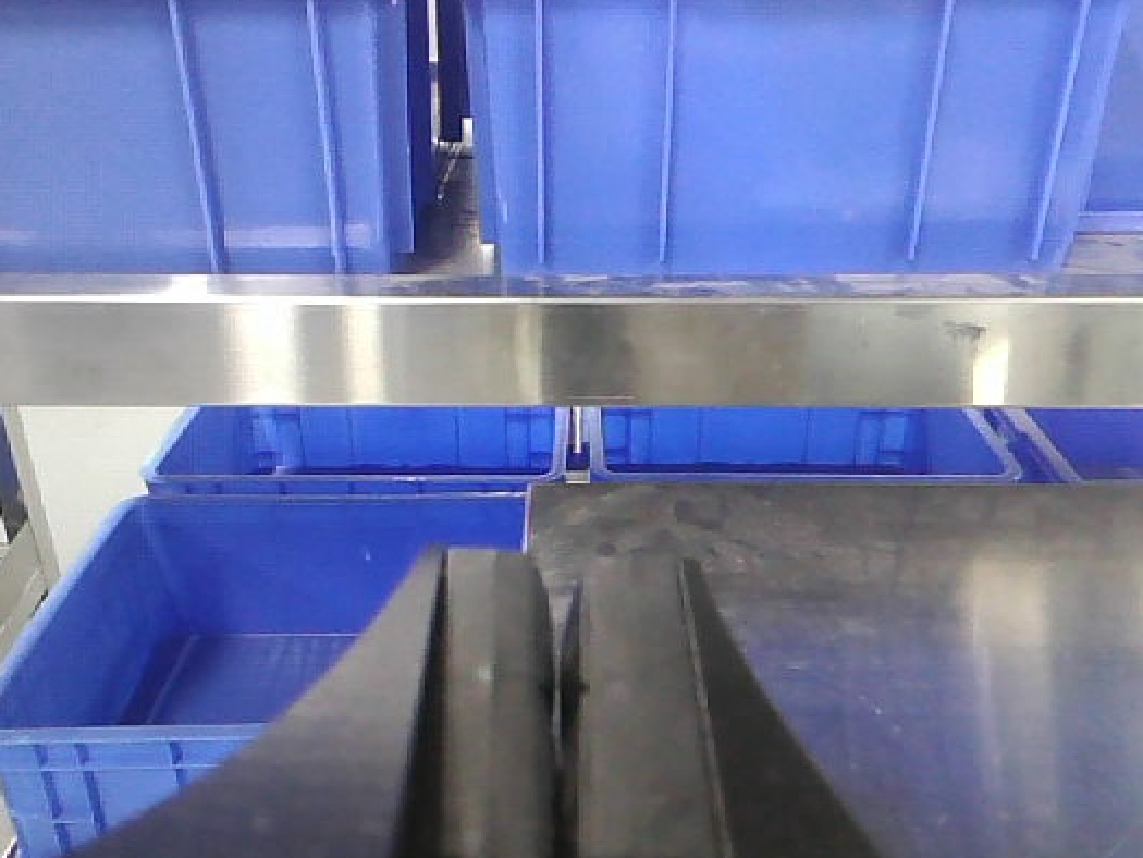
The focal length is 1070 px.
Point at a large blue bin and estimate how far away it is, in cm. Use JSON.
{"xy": [697, 105], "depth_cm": 56.2}
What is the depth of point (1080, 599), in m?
0.482
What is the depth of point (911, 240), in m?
0.590
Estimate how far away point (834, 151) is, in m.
0.572
